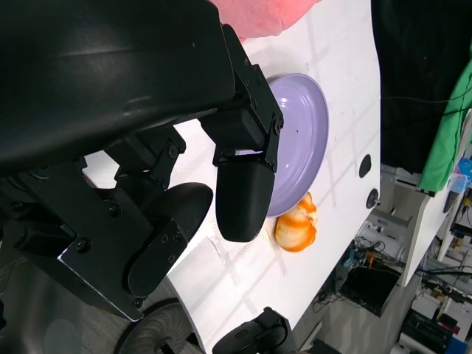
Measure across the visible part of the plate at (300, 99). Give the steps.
Physical size ≈ 18.9 cm
Edge pixels: (297, 202), (300, 74)
Size in pixels = √((300 - 297)² + (202 - 74)²) = 128 px
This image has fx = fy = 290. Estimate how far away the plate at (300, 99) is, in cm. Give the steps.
Depth = focal length · physical size / size in pixels = 290 · 18.9 / 128 = 42.8 cm
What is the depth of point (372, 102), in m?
0.599
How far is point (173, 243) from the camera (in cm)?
10.5
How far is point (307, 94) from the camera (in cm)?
40.7
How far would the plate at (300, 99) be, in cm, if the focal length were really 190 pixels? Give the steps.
Depth = focal length · physical size / size in pixels = 190 · 18.9 / 128 = 28.1 cm
